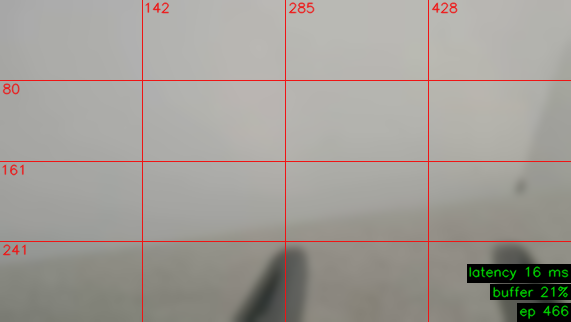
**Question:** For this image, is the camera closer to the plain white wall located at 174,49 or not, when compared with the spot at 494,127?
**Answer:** Yes

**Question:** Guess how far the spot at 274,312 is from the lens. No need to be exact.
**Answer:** Around 8 centimeters

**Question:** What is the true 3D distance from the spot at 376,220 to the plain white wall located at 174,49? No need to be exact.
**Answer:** Around 22 centimeters

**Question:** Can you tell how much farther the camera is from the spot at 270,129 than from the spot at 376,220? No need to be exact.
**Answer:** Around 16 centimeters

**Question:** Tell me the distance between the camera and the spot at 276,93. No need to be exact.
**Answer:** Around 47 centimeters

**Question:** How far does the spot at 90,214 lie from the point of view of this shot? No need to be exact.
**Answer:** Around 45 centimeters

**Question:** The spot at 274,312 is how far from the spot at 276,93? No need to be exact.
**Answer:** Around 40 centimeters

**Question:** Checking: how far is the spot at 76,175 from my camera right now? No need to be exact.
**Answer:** Around 43 centimeters

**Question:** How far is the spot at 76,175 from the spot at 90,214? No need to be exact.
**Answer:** Around 4 centimeters

